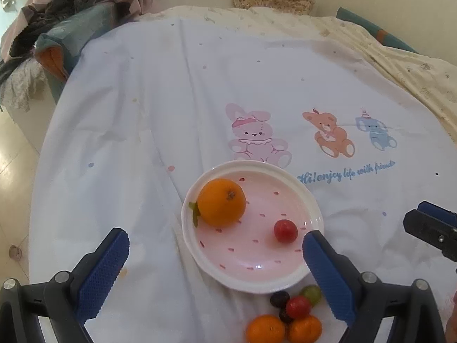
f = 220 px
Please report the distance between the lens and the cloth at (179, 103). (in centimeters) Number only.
41.4
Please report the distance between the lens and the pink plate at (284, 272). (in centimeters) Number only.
24.7
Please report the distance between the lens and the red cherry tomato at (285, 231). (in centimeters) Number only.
27.0
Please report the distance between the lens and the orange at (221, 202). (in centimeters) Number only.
25.9
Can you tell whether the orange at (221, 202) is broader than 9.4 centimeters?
No
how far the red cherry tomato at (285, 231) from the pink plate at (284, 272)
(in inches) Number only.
2.2
